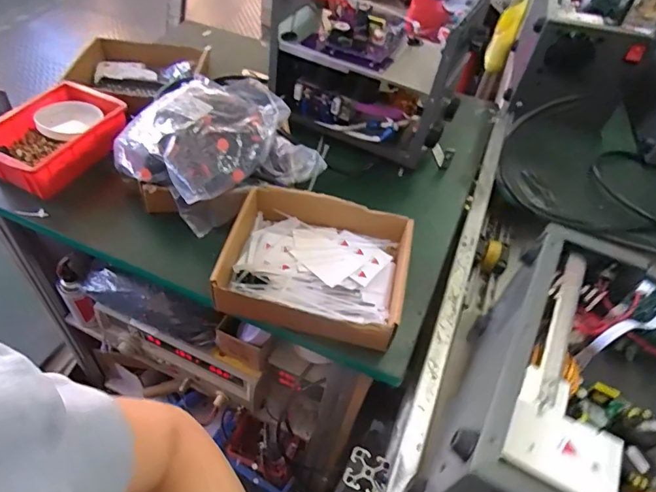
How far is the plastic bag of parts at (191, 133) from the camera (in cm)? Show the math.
Edge pixels: (113, 144), (272, 142)
Physical size ≈ 22.0 cm
Size in pixels = √((272 - 113)² + (144 - 142)²) = 159 px
Focal length ≈ 460 px
Distance from the camera = focal length × physical size / size in pixels = 460 × 22.0 / 159 = 63.6 cm
